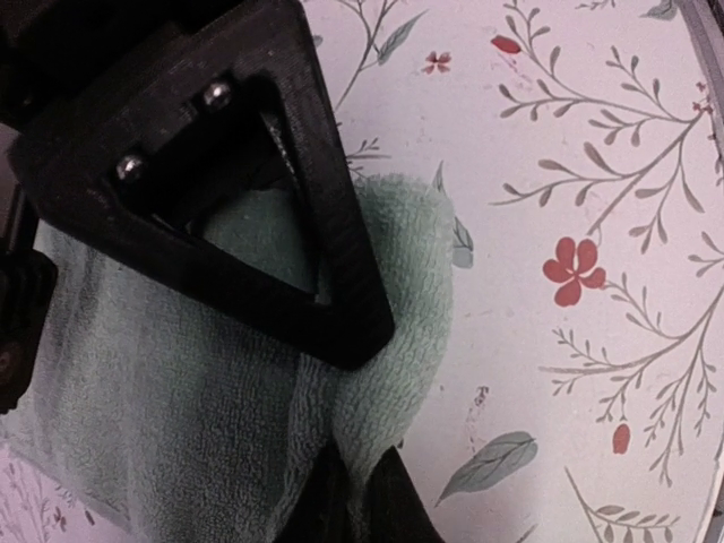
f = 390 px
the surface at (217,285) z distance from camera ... 7 centimetres
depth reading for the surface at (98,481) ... 11 centimetres
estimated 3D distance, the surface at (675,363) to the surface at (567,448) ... 4 centimetres
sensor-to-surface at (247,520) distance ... 10 centimetres
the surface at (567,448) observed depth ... 9 centimetres
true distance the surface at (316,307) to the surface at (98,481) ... 12 centimetres
